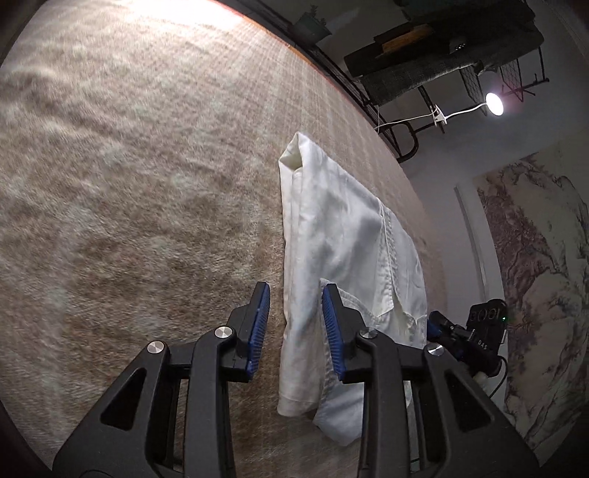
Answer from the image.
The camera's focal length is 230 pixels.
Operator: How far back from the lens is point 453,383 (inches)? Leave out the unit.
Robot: 2
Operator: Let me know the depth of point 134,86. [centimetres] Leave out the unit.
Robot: 11
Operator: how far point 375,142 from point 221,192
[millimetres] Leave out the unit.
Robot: 429
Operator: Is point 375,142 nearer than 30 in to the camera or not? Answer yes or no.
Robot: Yes.
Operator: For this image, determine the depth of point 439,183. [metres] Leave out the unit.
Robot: 1.30
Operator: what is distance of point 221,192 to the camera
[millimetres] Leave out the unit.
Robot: 140
